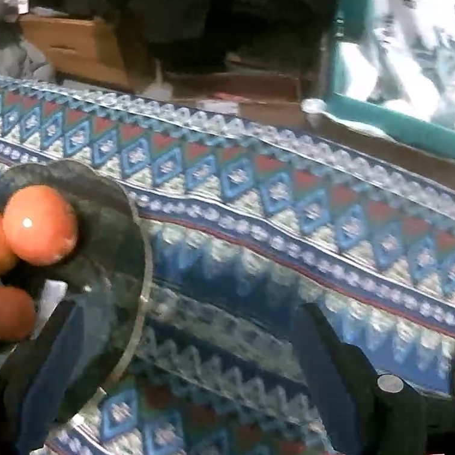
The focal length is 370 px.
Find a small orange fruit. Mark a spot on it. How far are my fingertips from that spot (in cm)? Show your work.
Where the fingertips would meet: pixel (189, 317), depth ≈ 12.9 cm
Small orange fruit: pixel (40, 223), depth ≈ 27.2 cm
Ahead = object depth - fingertip depth = 27.2 - 12.9 = 14.3 cm
Right of the fingertips ≈ -11.5 cm
Down from the fingertips ≈ -3.0 cm
Total distance = √(ahead² + right² + down²) = √(14.3² + (-11.5)² + (-3.0)²) = 18.6 cm
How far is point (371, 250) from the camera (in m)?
0.279
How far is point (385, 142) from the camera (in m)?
0.404
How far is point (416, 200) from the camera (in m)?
0.279
